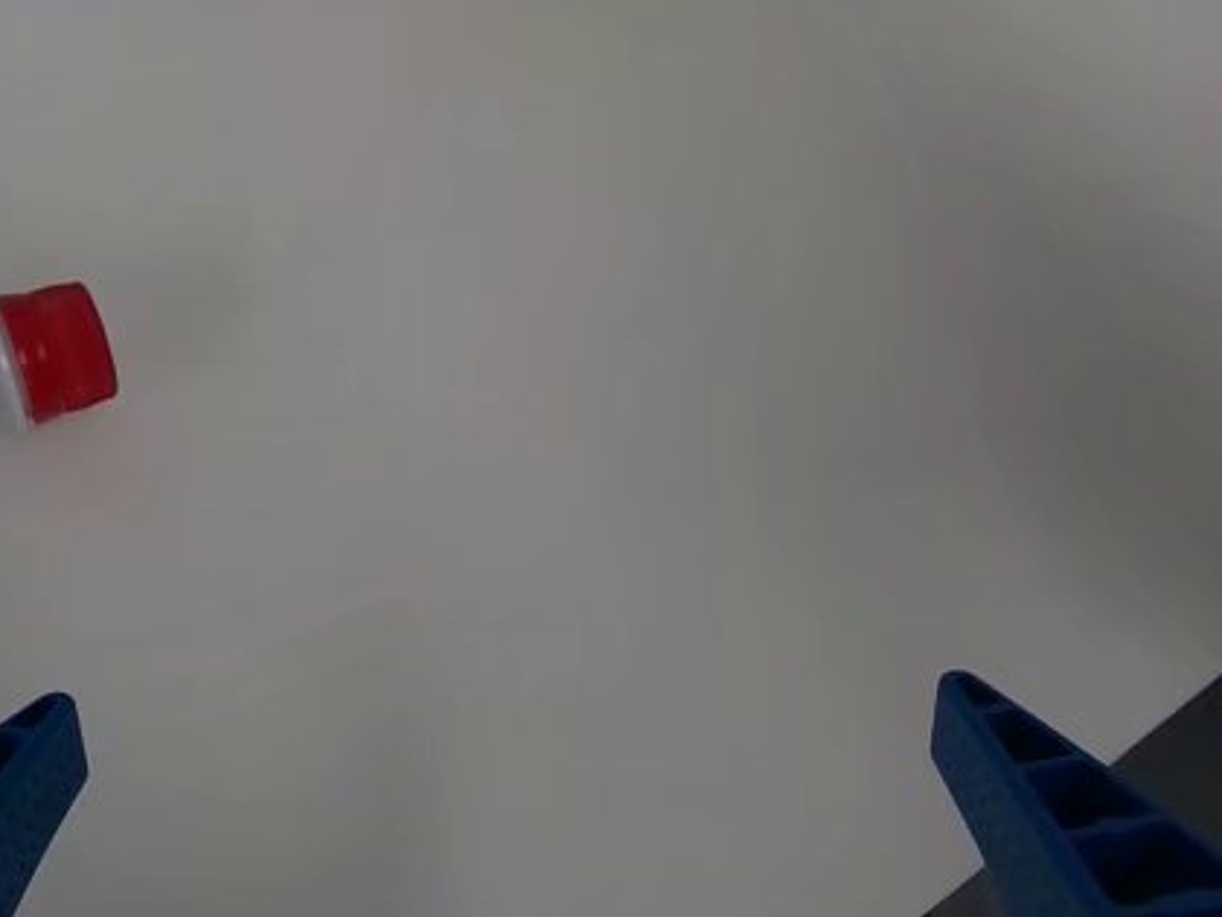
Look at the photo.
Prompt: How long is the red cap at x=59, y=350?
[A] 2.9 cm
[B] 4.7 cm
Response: A

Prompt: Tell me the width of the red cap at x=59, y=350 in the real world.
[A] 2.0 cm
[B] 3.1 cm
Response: A

